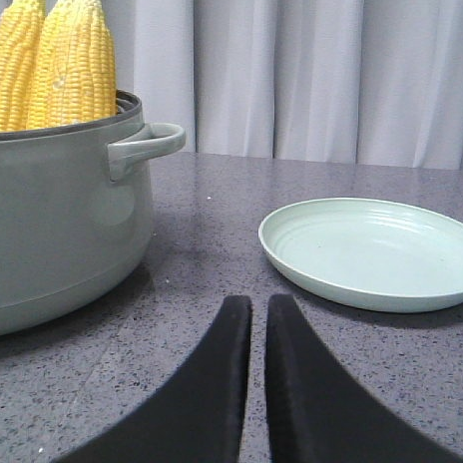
fingertip distance (the pot @ (x=32, y=224)): 21 cm
the green plate @ (x=381, y=252) left or right of hand: Right
sensor-to-green plate @ (x=381, y=252) distance: 45 cm
